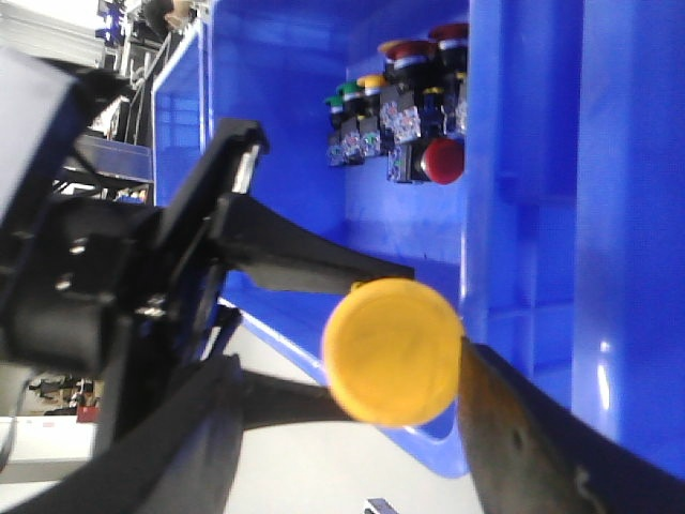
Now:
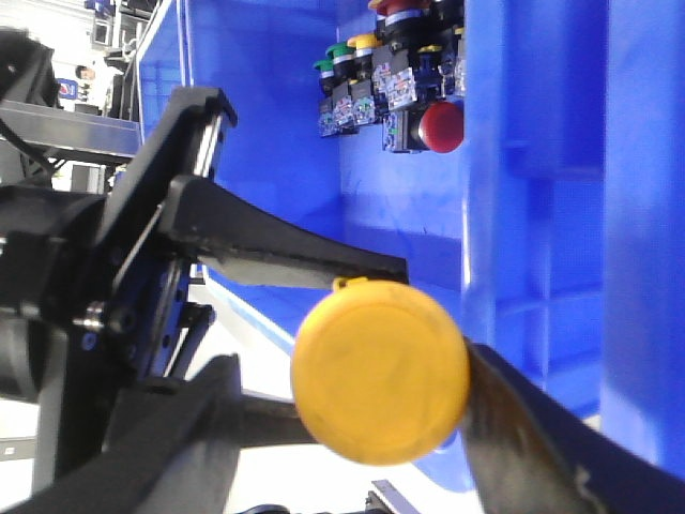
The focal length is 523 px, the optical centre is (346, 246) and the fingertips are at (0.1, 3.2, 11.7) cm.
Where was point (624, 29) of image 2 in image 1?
[592, 84]
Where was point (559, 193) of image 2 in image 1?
[543, 218]
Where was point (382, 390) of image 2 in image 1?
[397, 365]
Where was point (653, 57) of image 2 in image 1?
[614, 106]
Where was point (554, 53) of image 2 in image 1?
[541, 100]
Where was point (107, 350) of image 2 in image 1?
[155, 340]
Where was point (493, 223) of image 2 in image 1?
[488, 241]
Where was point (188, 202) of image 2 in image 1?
[234, 214]
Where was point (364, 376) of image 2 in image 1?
[380, 351]
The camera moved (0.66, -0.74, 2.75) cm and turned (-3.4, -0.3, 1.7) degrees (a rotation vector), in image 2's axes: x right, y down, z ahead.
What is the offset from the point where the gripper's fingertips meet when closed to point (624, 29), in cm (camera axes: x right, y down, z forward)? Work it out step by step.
In image 1: (592, 84)
Lens distortion: small
Corrected for the turn = (592, 84) rotated by (3.4, 0.3, -1.7) degrees = (595, 41)
Parallax in x = 595 − 624 = -29 px
Pixels from centre = 595 − 346 = 249 px
Depth = (focal length × move right − pixels from centre × move ahead) ÷ parallax = (523 × 0.66 − 249 × 2.75) ÷ (-29) = (345.18 − 684.75) ÷ (-29) = -339.57 ÷ (-29) = 11.7 cm
Right of the camera = (x − centre x) × depth ÷ focal length = (624 − 346) × 11.7 ÷ 523 = 6.2 cm
Down from the camera = (y − centre y) × depth ÷ focal length = (29 − 246) × 11.7 ÷ 523 = -4.9 cm
Offset = (right, down, depth) − fingertips = (6.2, -4.9, 11.7) − (0.1, 3.2, 11.7) = (6.1, -8.1, 0.0) cm
Would the fingertips close on that exact spot? no
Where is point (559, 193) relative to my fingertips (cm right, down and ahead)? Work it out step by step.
In image 1: (543, 218)
Lens distortion: small
Corrected for the turn = (543, 218) rotated by (3.4, 0.3, -1.7) degrees = (546, 181)
Parallax in x = 546 − 559 = -13 px
Pixels from centre = 546 − 346 = 200 px
Depth = (focal length × move right − pixels from centre × move ahead) ÷ parallax = (523 × 0.66 − 200 × 2.75) ÷ (-13) = (345.18 − 550) ÷ (-13) = -204.82 ÷ (-13) = 15.8 cm
Right of the camera = (x − centre x) × depth ÷ focal length = (559 − 346) × 15.8 ÷ 523 = 6.4 cm
Down from the camera = (y − centre y) × depth ÷ focal length = (193 − 246) × 15.8 ÷ 523 = -1.6 cm
Offset = (right, down, depth) − fingertips = (6.4, -1.6, 15.8) − (0.1, 3.2, 11.7) = (6.3, -4.8, 4.1) cm
Would the fingertips close on that exact spot? no
